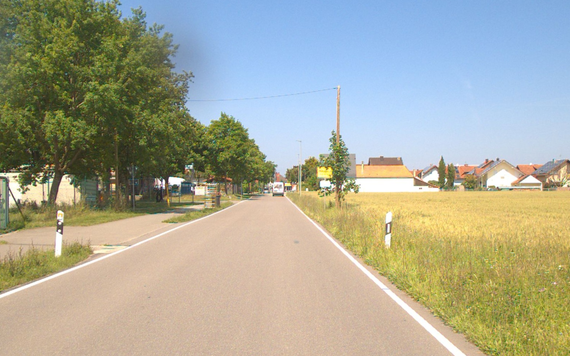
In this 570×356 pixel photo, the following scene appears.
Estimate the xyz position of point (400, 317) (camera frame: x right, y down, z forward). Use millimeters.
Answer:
(1428, 1634, 7509)

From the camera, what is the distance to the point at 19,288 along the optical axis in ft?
31.0

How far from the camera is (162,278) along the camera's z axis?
10.8 m

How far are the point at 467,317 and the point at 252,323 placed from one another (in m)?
2.47

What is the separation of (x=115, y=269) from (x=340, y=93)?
1084 inches

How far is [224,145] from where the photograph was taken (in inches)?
3094

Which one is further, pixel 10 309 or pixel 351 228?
pixel 351 228

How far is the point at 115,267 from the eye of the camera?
1224 cm

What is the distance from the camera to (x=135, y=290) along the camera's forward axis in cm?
939

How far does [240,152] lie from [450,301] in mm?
72442

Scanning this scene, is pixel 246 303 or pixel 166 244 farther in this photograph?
pixel 166 244

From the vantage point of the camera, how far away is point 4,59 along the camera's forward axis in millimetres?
35836

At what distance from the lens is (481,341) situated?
244 inches

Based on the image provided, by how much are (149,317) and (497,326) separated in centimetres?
401

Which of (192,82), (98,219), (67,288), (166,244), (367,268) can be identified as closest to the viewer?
(67,288)

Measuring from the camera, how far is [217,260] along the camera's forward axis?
13464 mm

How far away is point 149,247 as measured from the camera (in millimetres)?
16389

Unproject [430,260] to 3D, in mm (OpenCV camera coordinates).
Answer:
(2506, 1363, 10526)

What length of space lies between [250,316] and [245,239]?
1161 cm

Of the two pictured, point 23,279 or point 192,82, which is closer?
point 23,279

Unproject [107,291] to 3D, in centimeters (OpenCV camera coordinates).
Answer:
(-269, 164, 931)

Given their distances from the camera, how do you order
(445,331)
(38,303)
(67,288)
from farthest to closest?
(67,288) > (38,303) > (445,331)

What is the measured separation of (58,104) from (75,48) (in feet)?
11.8
